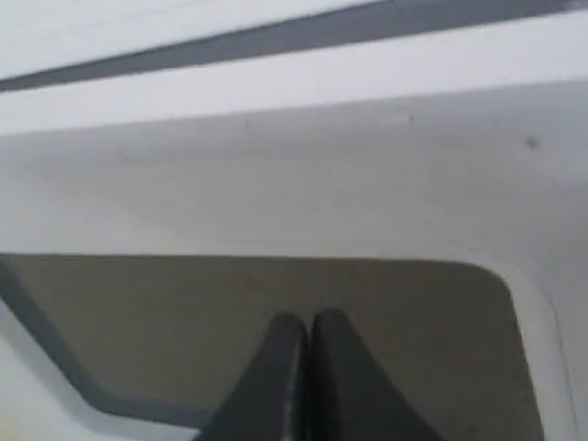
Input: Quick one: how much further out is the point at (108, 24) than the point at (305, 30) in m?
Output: 0.064 m
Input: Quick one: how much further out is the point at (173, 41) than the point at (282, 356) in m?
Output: 0.127 m
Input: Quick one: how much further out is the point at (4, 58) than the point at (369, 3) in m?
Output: 0.078 m
